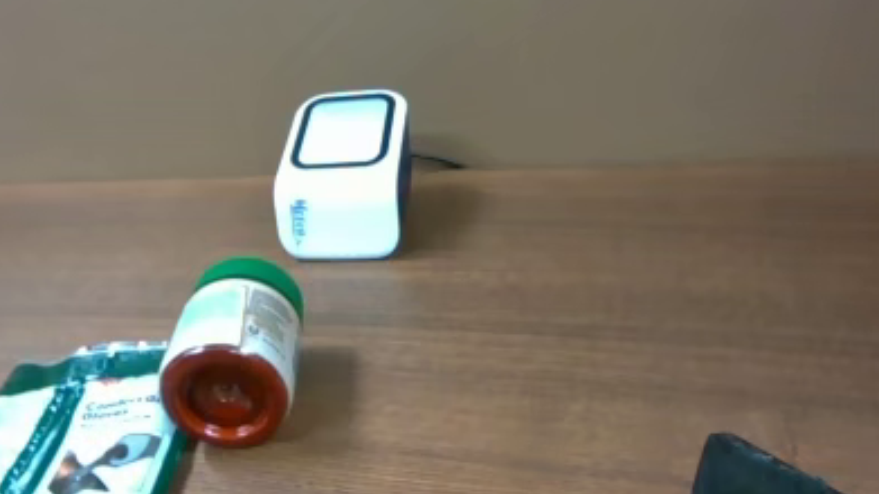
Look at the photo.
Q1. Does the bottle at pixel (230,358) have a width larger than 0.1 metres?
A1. No.

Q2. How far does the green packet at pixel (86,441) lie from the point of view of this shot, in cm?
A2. Approx. 36.0 centimetres.

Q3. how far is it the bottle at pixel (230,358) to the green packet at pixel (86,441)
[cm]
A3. Approx. 9.2 centimetres.

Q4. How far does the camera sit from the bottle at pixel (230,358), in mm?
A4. Approx. 336 millimetres.

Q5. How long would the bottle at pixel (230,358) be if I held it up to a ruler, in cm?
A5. Approx. 9.8 centimetres.

